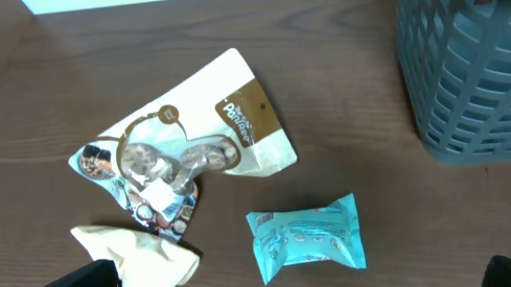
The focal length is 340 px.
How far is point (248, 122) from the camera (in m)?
0.420
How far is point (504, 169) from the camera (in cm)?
39.1
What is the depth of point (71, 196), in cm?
46.1
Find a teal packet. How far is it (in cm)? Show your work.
Location: (308, 236)
Edges: (254, 250), (358, 231)
Size in pixels = sqrt((358 - 254)^2 + (250 - 231)^2) = 106 px
Physical size: about 11.0 cm
Depth = focal length * physical size / size in pixels = 340 * 11.0 / 106 = 35.3 cm
